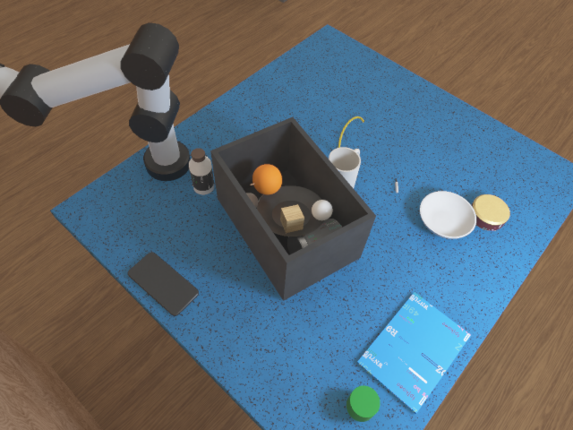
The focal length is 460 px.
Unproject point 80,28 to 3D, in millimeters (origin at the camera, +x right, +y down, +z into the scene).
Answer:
(-1068, -966, 2378)

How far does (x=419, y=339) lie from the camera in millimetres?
909

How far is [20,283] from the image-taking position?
1.593m

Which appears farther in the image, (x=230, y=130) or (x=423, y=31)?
(x=423, y=31)

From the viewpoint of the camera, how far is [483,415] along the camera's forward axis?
141.9 centimetres

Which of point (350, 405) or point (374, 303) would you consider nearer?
point (350, 405)

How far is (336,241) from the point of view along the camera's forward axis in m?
0.861

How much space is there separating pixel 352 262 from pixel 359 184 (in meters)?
0.220

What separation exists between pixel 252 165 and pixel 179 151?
0.656ft

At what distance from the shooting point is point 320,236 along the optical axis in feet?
3.105

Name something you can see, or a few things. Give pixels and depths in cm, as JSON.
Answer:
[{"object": "block", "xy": [292, 219], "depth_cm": 91.0}, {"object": "cylinder", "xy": [363, 403], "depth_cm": 80.7}, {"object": "book", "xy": [414, 351], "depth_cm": 89.6}, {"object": "phone", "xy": [163, 283], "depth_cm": 95.4}]

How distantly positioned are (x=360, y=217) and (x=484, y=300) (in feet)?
1.086

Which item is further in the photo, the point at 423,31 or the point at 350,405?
the point at 423,31

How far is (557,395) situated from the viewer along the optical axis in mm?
1461

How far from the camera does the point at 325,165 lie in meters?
0.946

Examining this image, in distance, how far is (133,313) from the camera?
155.2 cm

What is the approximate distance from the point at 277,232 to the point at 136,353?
82.7 centimetres

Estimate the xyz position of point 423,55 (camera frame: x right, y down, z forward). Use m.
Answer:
(0.709, -0.820, 2.370)
